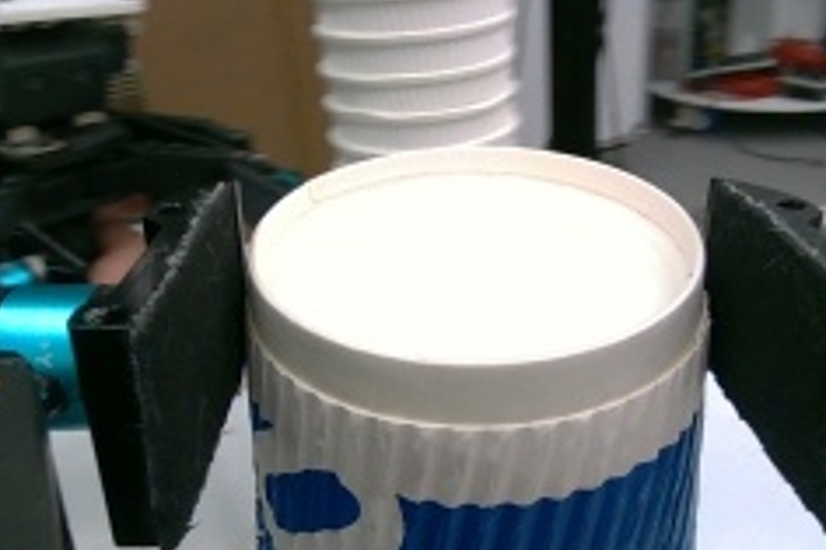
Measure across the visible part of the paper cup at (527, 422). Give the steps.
Actual size: about 5.2 cm
Edge pixels: (257, 422), (694, 422)
Size in the image = 694 - 257 = 437 px
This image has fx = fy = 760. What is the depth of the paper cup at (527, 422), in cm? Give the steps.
Distance from the camera = focal length * actual size / size in the image = 760 * 5.2 / 437 = 9.0 cm
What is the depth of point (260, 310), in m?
0.09
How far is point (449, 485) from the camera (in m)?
0.08
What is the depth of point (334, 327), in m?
0.08
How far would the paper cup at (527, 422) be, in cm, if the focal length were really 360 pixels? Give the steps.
Distance from the camera = focal length * actual size / size in the image = 360 * 5.2 / 437 = 4.3 cm
